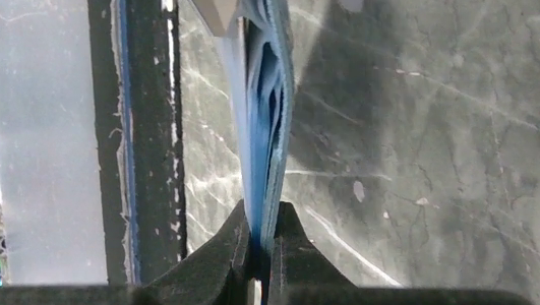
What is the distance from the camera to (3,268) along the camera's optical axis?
2.313ft

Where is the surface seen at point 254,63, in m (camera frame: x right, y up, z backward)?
(-0.004, 0.022, -0.110)

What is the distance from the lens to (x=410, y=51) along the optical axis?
160mm

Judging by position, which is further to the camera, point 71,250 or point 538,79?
point 71,250

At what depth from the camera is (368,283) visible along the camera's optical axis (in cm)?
18.5

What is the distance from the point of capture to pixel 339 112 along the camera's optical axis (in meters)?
0.19

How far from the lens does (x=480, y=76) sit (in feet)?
0.47

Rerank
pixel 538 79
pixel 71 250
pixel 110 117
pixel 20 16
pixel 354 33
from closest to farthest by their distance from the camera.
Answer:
pixel 538 79, pixel 354 33, pixel 110 117, pixel 71 250, pixel 20 16

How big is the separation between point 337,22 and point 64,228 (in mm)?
384

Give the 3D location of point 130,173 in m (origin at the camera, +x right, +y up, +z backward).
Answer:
(-0.103, -0.016, -0.331)

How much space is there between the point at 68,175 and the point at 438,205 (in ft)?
1.22

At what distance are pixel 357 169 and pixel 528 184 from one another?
65 mm

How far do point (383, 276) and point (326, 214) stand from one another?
36mm

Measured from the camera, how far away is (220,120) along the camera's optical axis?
0.25 metres

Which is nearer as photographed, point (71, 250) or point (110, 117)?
point (110, 117)

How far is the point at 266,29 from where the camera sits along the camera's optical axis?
104 millimetres

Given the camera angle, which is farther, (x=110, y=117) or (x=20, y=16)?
(x=20, y=16)

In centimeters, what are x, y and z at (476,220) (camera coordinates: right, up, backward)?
(7.1, -2.3, -14.8)

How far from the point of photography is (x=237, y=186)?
24.4 cm

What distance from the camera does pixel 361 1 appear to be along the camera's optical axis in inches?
6.82

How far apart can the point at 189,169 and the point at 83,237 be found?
199 millimetres

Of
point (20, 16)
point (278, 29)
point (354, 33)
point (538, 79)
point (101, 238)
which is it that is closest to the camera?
point (278, 29)

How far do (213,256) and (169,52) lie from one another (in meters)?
0.21
